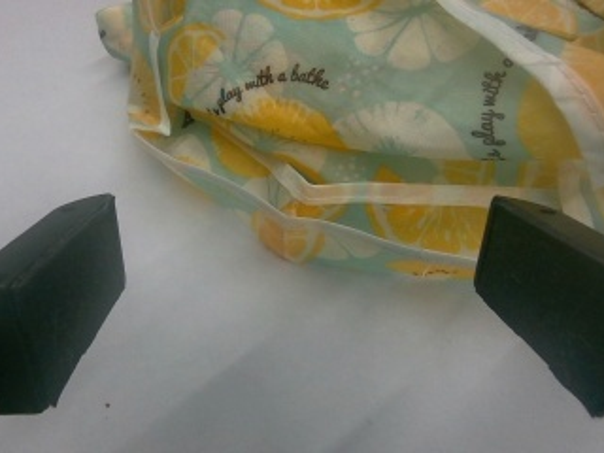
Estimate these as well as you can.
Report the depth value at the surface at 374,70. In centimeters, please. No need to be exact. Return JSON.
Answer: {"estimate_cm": 12}
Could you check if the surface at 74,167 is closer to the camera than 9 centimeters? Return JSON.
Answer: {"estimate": false}
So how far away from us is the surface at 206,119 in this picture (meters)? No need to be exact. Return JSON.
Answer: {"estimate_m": 0.17}
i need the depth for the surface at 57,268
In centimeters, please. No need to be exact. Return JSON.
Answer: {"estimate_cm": 7}
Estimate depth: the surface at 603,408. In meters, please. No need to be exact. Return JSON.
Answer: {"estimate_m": 0.07}
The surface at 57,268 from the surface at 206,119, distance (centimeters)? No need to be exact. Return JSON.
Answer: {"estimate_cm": 11}
